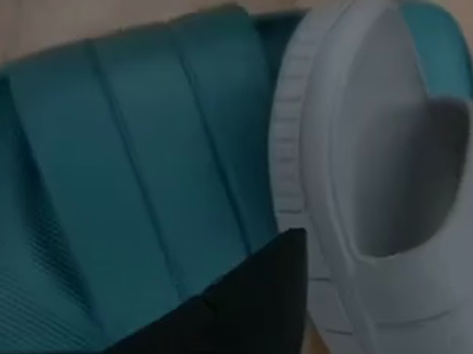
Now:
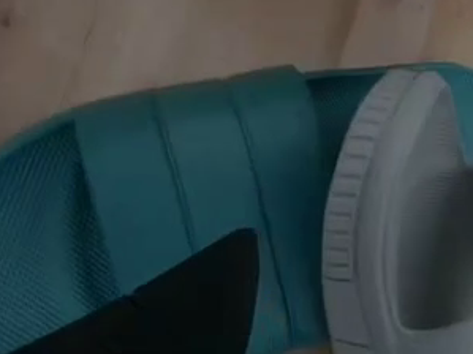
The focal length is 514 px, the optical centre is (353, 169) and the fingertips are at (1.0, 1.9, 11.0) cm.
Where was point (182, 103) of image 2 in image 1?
[122, 50]
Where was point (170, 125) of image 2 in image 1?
[110, 73]
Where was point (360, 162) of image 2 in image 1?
[299, 83]
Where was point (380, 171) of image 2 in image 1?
[319, 89]
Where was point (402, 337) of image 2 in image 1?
[362, 265]
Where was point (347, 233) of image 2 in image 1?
[293, 160]
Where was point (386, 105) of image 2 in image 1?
[324, 24]
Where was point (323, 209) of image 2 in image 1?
[267, 138]
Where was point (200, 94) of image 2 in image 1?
[140, 38]
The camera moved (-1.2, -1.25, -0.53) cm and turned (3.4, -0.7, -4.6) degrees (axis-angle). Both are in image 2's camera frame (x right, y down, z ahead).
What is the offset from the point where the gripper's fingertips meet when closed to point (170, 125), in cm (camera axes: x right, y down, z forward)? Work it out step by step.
Same point in image 1: (110, 73)
Lens distortion: small
Without the rotation = (110, 73) rotated by (-3.4, 0.7, 4.6) degrees = (127, 86)
Parallax in x = 127 − 170 = -43 px
Pixels from centre = 127 − 353 = -226 px
Depth = (focal length × move right − pixels from centre × move ahead) / parallax = (514 × (-1.2) − (-226) × (-0.53)) / (-43) = (-616.8 − 119.78) / (-43) = -736.58 / (-43) = 17.1 cm
Right of the camera = (x − centre x) × depth / focal length = (170 − 353) × 17.1 / 514 = -6.1 cm
Down from the camera = (y − centre y) × depth / focal length = (125 − 169) × 17.1 / 514 = -1.5 cm
Offset = (right, down, depth) − fingertips = (-6.1, -1.5, 17.1) − (1.0, 1.9, 11.0) = (-7.1, -3.4, 6.1) cm
Would closing now pinch that exact spot? no
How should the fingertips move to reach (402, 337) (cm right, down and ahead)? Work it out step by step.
Same point in image 1: (362, 265)
Lens distortion: small
Without the rotation = (362, 265) rotated by (-3.4, 0.7, 4.6) degrees = (359, 298)
Parallax in x = 359 − 402 = -43 px
Pixels from centre = 359 − 353 = 6 px
Depth = (focal length × move right − pixels from centre × move ahead) / parallax = (514 × (-1.2) − 6 × (-0.53)) / (-43) = (-616.8 − (-3.18)) / (-43) = -613.62 / (-43) = 14.3 cm
Right of the camera = (x − centre x) × depth / focal length = (402 − 353) × 14.3 / 514 = 1.4 cm
Down from the camera = (y − centre y) × depth / focal length = (337 − 169) × 14.3 / 514 = 4.7 cm
Offset = (right, down, depth) − fingertips = (1.4, 4.7, 14.3) − (1.0, 1.9, 11.0) = (0.4, 2.8, 3.3) cm
Would closing now pinch that exact spot? no
